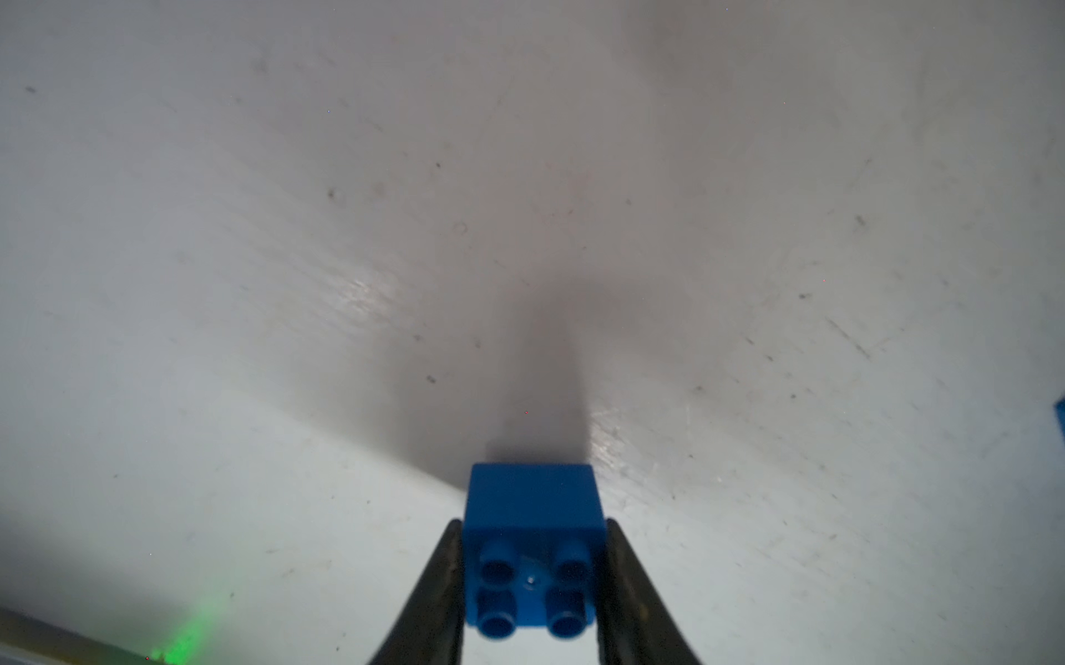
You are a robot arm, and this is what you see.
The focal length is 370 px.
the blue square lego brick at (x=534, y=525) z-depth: 0.08 m
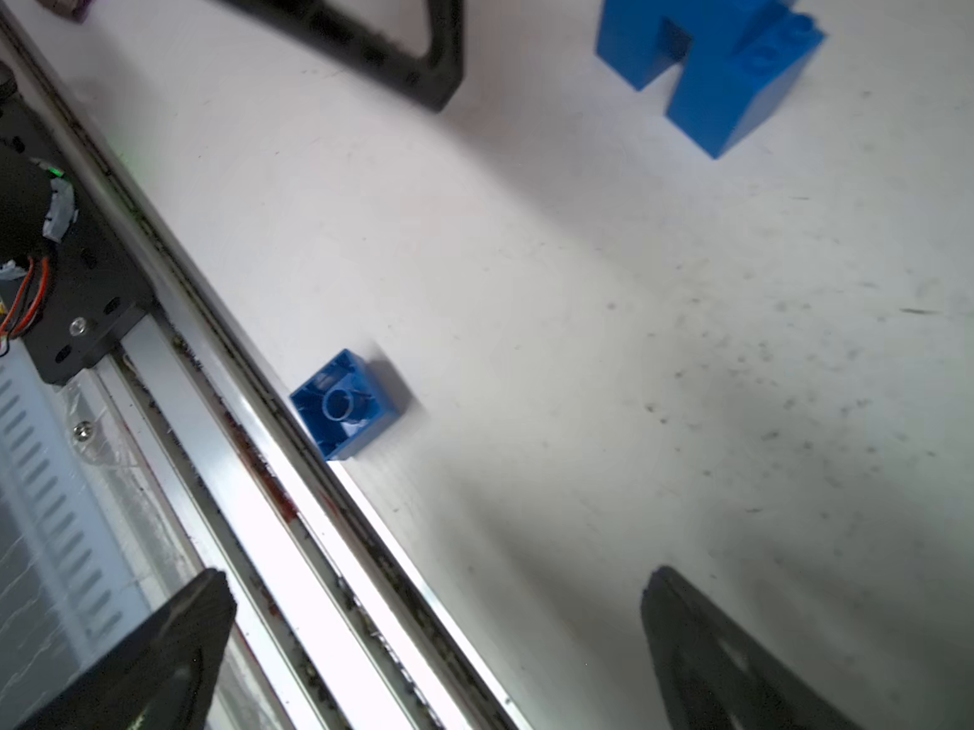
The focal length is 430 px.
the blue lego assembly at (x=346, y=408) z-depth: 0.18 m
